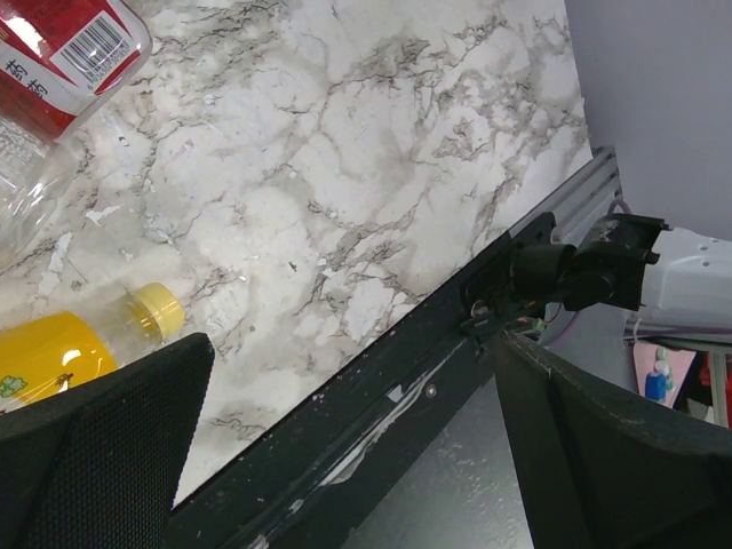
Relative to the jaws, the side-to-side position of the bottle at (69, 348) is 12.9 centimeters to the left.
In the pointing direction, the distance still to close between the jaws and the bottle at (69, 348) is 3.7 centimeters.
